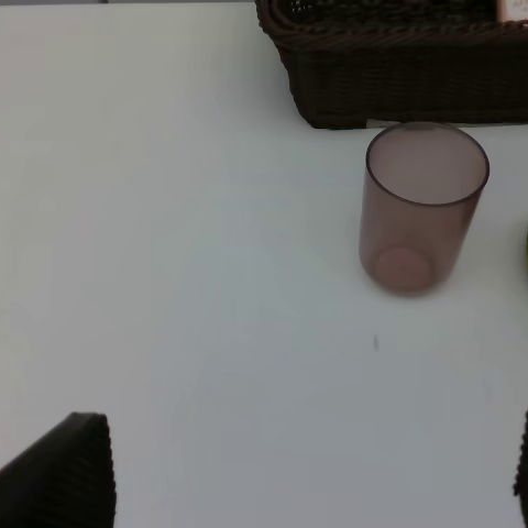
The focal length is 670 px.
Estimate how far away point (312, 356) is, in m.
0.41
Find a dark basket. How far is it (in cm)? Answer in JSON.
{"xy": [363, 59], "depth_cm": 46.3}
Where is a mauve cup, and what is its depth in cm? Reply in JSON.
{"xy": [427, 171], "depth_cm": 39.4}
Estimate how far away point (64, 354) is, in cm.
40.9
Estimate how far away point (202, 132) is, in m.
0.53
